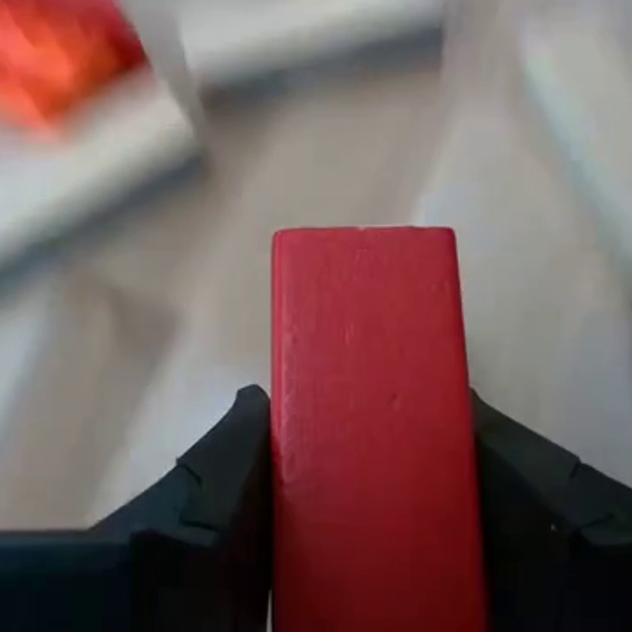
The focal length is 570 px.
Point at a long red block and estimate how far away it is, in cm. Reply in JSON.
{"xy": [378, 545], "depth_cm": 7.5}
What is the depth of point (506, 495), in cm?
7.4
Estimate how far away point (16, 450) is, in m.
0.142
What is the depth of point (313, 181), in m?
0.161
